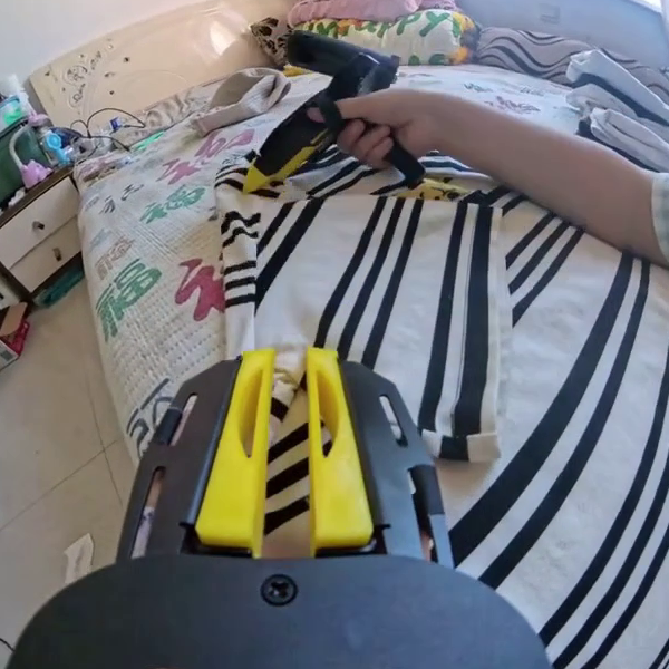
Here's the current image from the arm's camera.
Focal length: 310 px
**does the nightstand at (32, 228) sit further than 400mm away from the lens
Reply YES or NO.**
YES

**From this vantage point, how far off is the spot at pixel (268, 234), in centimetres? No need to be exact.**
26cm

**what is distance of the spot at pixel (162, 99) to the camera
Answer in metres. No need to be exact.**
1.29m

